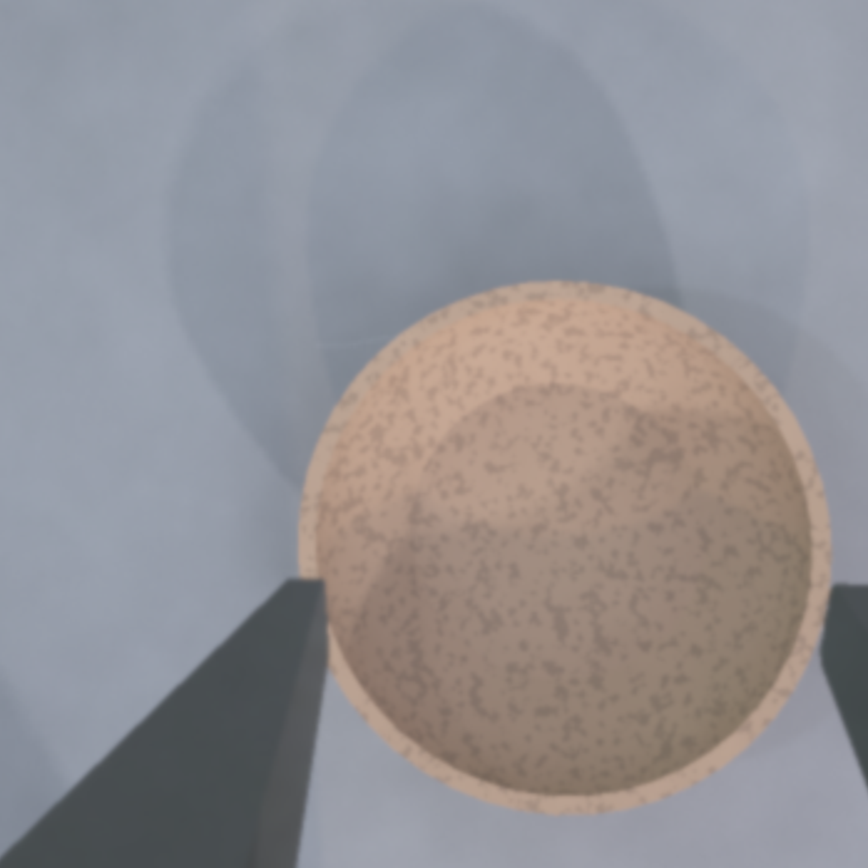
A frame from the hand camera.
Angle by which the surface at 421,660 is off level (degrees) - 40 degrees
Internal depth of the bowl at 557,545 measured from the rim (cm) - 2.4 centimeters
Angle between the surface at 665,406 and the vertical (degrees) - 56 degrees
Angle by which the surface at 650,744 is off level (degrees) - 55 degrees
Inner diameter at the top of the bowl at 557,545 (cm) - 11.2 centimeters
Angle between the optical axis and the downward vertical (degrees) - 7 degrees
